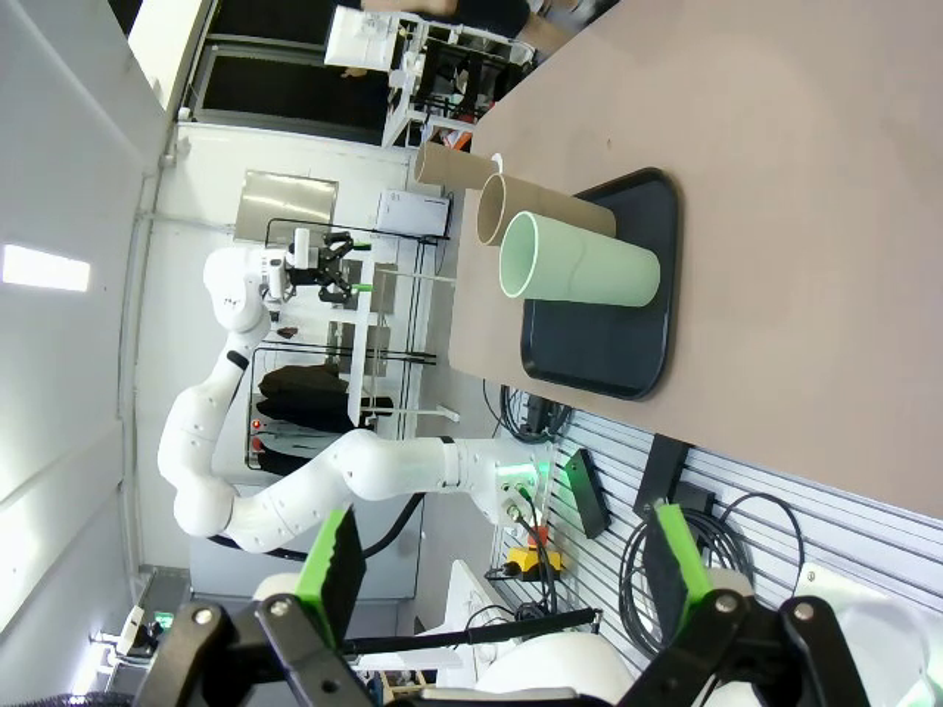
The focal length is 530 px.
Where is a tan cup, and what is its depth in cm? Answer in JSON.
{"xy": [506, 195], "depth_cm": 55.6}
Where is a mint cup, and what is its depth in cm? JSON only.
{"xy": [557, 261], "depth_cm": 48.4}
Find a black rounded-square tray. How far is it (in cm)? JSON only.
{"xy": [607, 349], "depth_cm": 62.8}
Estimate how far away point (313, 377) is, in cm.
407.6
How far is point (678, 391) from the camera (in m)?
0.507
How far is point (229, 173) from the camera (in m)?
3.948
